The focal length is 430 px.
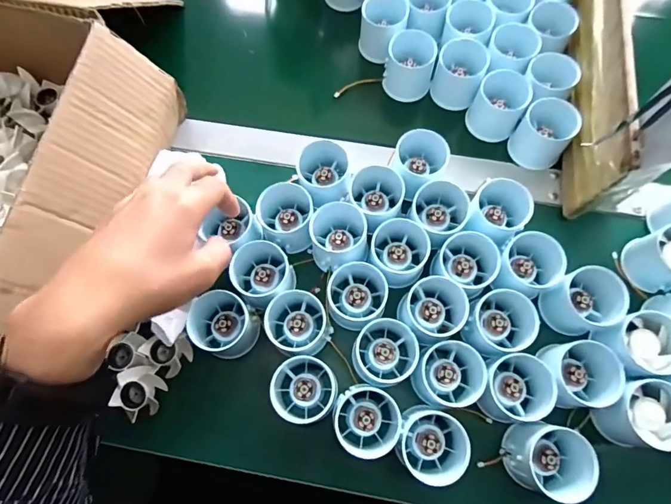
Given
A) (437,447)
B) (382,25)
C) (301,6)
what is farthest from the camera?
(301,6)

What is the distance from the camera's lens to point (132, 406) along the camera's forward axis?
37.0 cm

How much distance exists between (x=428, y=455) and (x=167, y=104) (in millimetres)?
405

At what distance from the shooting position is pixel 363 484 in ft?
1.342

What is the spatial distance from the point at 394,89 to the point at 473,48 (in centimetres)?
9.4

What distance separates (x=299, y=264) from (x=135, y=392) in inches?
7.28

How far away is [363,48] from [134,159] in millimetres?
297

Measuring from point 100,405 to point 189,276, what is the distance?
0.591 ft

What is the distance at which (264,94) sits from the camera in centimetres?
102.8

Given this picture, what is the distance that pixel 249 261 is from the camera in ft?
1.344

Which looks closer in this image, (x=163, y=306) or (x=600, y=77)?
(x=163, y=306)

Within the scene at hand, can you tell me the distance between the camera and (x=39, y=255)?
0.322 metres

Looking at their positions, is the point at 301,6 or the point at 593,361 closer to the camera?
the point at 593,361

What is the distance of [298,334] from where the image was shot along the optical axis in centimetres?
37.8

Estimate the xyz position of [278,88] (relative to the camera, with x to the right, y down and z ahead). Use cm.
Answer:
(-13.1, -37.5, 97.4)

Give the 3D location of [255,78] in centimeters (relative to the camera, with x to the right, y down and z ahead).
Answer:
(-18.8, -40.9, 100.2)

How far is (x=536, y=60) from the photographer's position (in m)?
0.453

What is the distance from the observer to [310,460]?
0.413 m

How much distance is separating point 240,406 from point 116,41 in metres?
0.359

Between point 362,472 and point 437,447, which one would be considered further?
point 362,472

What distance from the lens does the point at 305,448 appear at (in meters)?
0.415

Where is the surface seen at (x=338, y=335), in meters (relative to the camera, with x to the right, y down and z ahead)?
(0.002, 0.078, 0.395)

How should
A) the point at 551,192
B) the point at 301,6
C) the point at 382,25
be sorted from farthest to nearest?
the point at 301,6, the point at 382,25, the point at 551,192
